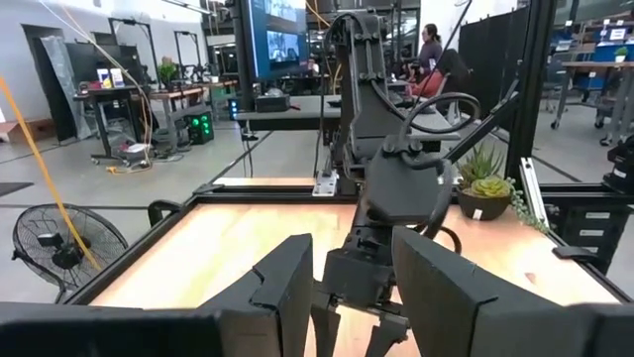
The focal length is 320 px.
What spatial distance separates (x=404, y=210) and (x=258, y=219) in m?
0.463

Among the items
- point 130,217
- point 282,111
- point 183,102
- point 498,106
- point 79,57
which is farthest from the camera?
point 183,102

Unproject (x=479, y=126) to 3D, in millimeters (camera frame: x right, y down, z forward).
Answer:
(343, -118, 682)

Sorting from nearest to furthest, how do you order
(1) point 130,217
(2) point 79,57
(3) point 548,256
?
(3) point 548,256 → (1) point 130,217 → (2) point 79,57

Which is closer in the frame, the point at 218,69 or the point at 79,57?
the point at 79,57

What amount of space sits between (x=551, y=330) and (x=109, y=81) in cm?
458.4

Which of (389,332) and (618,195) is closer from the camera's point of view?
(389,332)

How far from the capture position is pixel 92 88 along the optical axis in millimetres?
3669

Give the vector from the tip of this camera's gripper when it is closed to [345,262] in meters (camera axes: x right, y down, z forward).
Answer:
(0.012, 0.050, 0.166)

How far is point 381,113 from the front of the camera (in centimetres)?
38.0

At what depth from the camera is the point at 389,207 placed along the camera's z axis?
0.265 metres

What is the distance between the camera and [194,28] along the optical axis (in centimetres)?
546.6

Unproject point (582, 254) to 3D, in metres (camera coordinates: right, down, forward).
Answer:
(0.413, 0.114, 0.497)

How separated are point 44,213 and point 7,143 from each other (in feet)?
16.962

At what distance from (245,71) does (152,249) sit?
713mm

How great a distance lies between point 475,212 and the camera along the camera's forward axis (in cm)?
62.7

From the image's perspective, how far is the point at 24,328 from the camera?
3.5cm

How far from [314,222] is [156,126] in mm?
4637

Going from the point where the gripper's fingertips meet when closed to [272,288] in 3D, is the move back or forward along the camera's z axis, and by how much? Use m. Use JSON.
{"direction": "back", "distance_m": 0.044}

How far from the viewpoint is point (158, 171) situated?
374.8 cm

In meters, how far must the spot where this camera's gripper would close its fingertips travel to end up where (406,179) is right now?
0.178

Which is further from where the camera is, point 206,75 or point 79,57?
point 206,75

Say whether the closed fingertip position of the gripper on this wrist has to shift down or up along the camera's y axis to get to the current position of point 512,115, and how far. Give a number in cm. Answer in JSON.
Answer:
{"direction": "up", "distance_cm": 15.4}

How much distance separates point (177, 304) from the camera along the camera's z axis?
44.0 centimetres

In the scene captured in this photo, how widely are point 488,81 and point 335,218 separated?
12.285 ft

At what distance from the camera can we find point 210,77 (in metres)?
5.487

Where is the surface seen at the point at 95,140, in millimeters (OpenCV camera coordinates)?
(-3605, -665, 5114)
